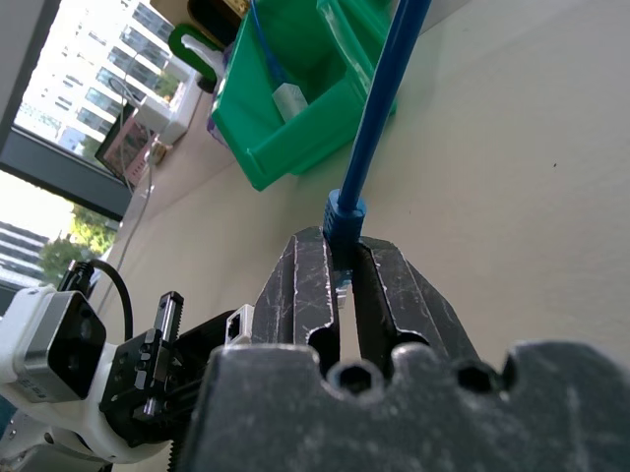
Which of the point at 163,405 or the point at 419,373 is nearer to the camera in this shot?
the point at 419,373

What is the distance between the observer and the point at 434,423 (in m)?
0.041

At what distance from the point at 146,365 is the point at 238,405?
0.177 meters

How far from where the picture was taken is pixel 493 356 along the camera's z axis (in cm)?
13.9

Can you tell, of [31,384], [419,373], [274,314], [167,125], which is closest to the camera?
[419,373]

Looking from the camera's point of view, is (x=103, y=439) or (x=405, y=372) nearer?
(x=405, y=372)

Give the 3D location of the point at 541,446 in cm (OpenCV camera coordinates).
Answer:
(2.3, 2.1, 3.8)

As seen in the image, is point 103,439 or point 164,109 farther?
point 164,109

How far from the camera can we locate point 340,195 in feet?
0.271

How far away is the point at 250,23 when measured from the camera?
0.327 metres

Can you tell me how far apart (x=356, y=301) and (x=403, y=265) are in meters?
0.016

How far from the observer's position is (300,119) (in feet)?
0.819

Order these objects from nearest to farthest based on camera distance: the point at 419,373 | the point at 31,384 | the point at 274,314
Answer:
the point at 419,373, the point at 274,314, the point at 31,384

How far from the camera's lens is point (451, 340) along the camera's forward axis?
0.205ft

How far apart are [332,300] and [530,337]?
0.332 ft

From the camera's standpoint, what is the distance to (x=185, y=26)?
0.435m

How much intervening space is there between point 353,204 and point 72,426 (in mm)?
194

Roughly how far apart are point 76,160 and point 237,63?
1021 mm

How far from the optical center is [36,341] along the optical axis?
170 mm

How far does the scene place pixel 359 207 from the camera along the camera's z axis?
0.086 meters

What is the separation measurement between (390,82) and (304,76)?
0.301m

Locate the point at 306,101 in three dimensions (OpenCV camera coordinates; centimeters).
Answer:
(-0.2, -10.8, 31.1)

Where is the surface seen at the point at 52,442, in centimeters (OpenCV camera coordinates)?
(-13.9, 11.2, 20.8)
